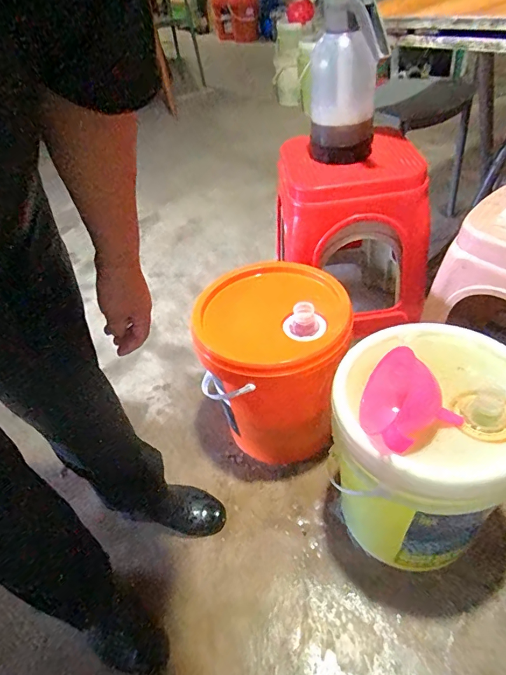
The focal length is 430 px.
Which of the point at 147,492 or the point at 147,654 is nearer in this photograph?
the point at 147,654

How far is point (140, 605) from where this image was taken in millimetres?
758

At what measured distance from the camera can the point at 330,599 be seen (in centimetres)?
75.2

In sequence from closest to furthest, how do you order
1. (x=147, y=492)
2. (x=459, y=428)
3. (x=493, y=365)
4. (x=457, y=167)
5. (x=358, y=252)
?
(x=459, y=428) → (x=493, y=365) → (x=147, y=492) → (x=358, y=252) → (x=457, y=167)

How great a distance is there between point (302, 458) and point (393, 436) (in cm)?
53.1

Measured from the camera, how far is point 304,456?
100.3 cm

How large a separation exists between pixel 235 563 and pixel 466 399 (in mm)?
538

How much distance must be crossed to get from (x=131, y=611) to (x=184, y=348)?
69.3 cm

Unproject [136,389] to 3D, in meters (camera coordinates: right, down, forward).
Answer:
(-0.314, 0.143, 1.162)

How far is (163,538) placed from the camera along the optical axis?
85.1cm

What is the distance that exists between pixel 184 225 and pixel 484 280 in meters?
1.260

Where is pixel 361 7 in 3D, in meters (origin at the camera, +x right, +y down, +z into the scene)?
(0.182, -0.548, 0.756)

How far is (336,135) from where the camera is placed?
37.21 inches

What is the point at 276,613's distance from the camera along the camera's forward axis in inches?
29.24

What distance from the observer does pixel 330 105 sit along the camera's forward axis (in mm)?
903

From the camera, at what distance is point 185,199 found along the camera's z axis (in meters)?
1.832

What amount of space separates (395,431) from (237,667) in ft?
1.696

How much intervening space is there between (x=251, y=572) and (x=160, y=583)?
17.4 centimetres

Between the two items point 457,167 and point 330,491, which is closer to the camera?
point 330,491

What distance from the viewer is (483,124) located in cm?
126.2

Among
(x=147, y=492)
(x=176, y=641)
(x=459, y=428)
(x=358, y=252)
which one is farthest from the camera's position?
(x=358, y=252)

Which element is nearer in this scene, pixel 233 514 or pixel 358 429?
pixel 358 429

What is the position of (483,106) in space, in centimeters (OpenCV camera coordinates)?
(67.6, -67.0, 129.5)
